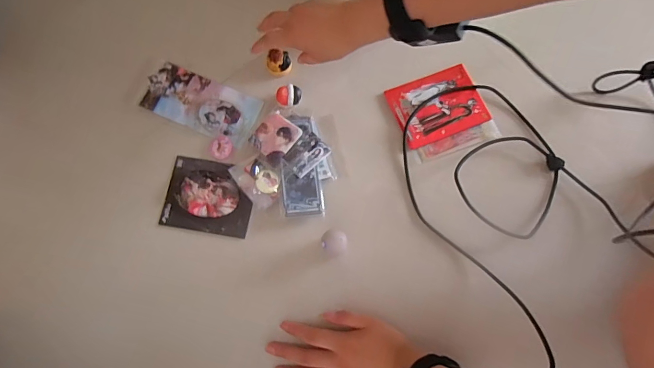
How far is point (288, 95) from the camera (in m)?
0.54
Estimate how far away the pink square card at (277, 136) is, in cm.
52.1
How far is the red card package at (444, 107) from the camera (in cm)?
54.8
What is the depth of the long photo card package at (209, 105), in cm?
55.4
